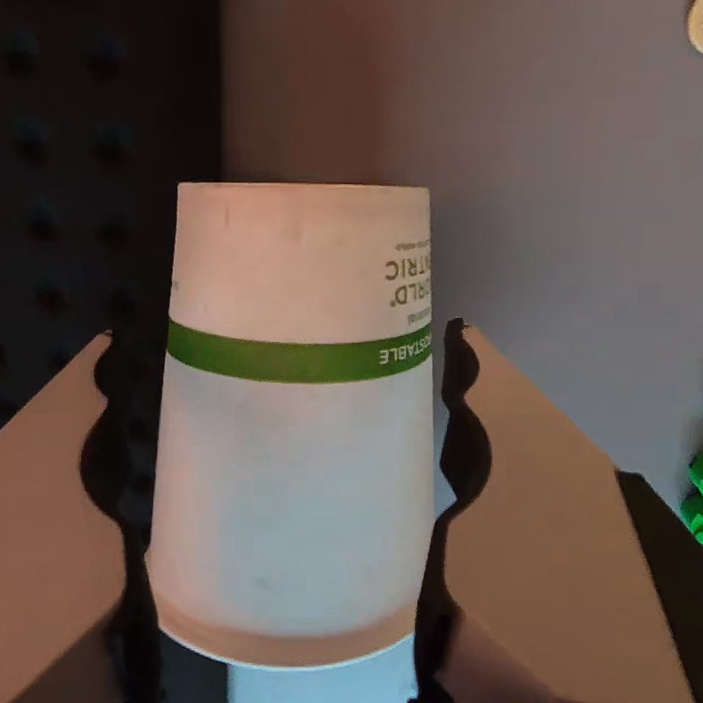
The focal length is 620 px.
Could you check which is nearer to the camera, pixel (608, 256) or pixel (68, 398)?

pixel (68, 398)

Where along the depth axis is pixel (568, 610), counting from the camera? (in centimetres)

7.2 cm

What's the depth to pixel (222, 698)? (in centimetres)

25.9 cm

What's the spatial distance between pixel (418, 478) and pixel (603, 233)? (in centimetres)

9.1 cm

Find the depth of pixel (603, 233). (in centimetres)

18.8 cm

Can you measure pixel (608, 256) to pixel (222, 698)? (in centimetres)

23.2 cm

